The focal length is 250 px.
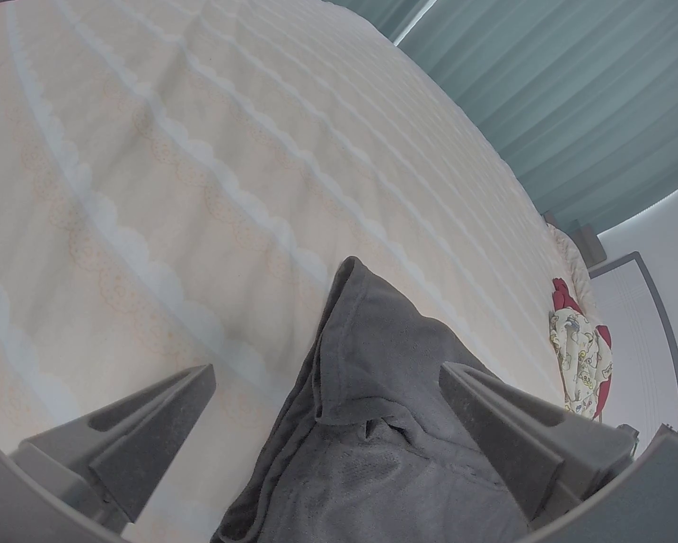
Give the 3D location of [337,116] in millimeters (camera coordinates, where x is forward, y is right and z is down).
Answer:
(263, -1, -186)

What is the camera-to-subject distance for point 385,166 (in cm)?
27.8

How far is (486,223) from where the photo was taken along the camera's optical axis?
16.49 inches

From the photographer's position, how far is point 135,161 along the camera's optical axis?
116mm

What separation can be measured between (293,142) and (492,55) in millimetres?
1430

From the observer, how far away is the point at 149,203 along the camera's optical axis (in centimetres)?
11.6

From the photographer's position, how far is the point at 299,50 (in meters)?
0.290

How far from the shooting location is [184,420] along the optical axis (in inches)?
2.80

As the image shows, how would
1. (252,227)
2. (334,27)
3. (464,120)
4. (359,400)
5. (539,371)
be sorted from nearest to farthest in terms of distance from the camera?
1. (359,400)
2. (252,227)
3. (539,371)
4. (334,27)
5. (464,120)

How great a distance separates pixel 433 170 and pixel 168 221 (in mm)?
370

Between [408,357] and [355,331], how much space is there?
0.049 meters

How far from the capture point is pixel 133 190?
11.2 centimetres

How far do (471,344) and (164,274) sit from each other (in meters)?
0.283

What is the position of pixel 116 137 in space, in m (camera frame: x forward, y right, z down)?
(0.111, -0.147, -0.086)

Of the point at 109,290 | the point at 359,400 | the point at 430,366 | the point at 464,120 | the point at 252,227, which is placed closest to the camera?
the point at 109,290

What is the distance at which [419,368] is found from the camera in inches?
6.71

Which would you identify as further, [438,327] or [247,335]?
[438,327]

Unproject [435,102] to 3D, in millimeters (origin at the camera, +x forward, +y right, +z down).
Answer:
(632, 307, -515)

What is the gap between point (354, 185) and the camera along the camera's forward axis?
229 mm

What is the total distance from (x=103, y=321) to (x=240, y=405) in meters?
0.079

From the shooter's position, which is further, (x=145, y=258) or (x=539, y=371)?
(x=539, y=371)

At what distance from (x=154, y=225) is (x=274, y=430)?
0.129 m

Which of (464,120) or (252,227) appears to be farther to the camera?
(464,120)
